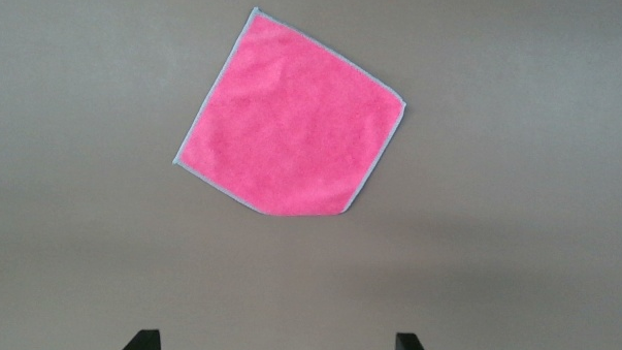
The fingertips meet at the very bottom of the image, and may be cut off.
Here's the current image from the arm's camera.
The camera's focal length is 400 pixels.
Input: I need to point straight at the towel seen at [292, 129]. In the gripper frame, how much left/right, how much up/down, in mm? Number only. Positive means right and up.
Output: (-7, 105)
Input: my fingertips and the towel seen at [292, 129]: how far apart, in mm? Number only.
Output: 407
